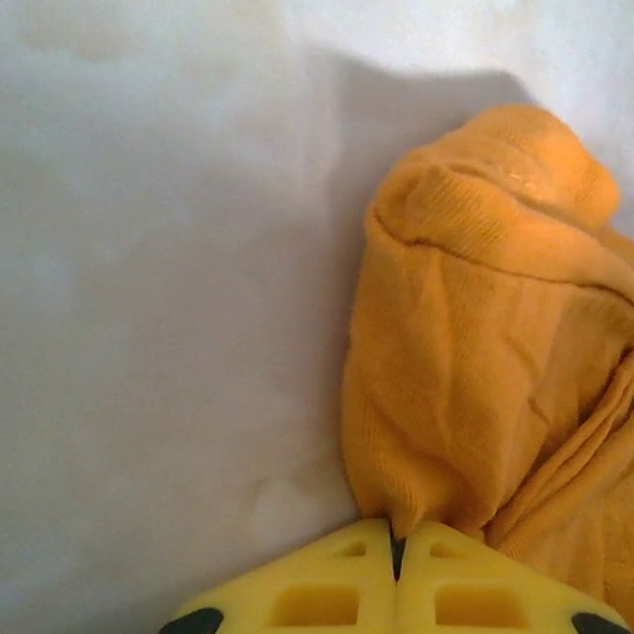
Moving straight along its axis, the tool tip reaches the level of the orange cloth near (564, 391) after 30mm.
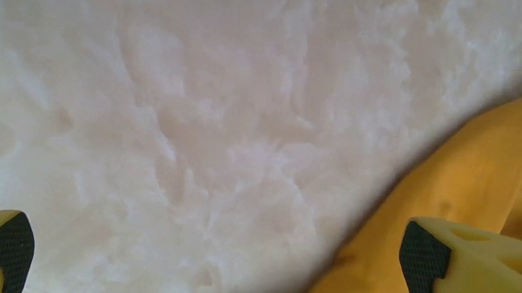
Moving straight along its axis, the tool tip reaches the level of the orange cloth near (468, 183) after 142mm.
